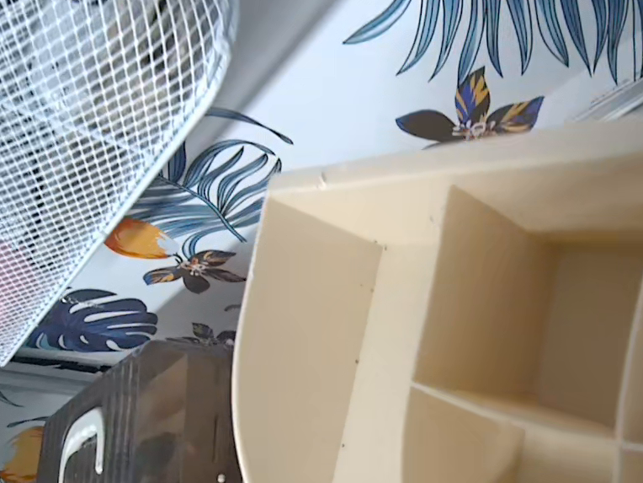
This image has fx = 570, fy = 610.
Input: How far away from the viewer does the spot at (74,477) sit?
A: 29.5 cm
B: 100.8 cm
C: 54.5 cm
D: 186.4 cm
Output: C
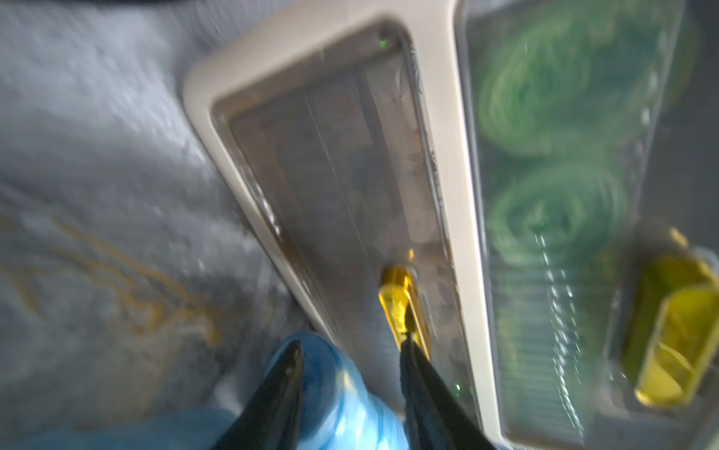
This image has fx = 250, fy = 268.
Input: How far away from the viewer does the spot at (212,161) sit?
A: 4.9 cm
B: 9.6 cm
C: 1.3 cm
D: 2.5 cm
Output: B
